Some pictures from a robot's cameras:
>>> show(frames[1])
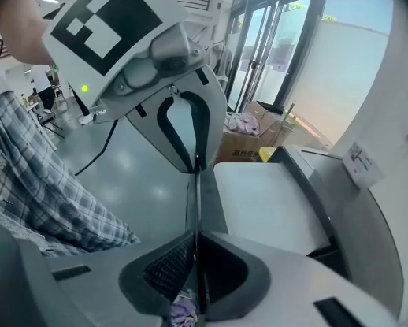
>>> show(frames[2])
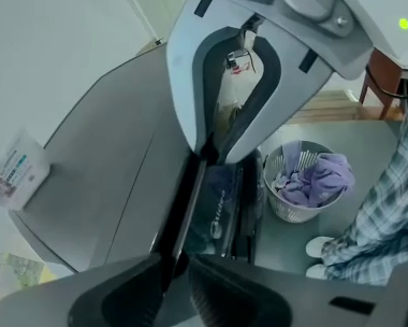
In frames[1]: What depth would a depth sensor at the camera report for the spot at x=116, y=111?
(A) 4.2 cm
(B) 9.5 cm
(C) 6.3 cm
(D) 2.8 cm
(B) 9.5 cm
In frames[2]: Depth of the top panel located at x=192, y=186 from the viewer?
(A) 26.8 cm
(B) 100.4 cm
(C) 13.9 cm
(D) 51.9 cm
(C) 13.9 cm
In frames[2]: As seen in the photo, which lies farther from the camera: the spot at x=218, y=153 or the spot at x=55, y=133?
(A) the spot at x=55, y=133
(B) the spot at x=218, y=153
(A) the spot at x=55, y=133
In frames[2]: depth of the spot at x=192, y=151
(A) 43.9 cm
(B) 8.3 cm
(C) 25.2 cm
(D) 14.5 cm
(D) 14.5 cm
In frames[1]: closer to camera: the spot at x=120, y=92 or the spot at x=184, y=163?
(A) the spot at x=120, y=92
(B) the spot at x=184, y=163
(A) the spot at x=120, y=92
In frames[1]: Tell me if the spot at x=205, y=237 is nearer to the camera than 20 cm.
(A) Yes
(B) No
(A) Yes
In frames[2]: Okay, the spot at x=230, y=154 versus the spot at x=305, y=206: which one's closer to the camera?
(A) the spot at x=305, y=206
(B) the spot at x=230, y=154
(B) the spot at x=230, y=154
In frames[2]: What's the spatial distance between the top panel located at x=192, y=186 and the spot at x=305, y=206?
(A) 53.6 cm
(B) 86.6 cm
(B) 86.6 cm
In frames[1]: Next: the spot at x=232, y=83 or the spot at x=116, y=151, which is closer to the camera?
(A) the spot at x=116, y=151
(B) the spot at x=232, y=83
(A) the spot at x=116, y=151
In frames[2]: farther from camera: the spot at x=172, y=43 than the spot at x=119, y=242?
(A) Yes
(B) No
(B) No
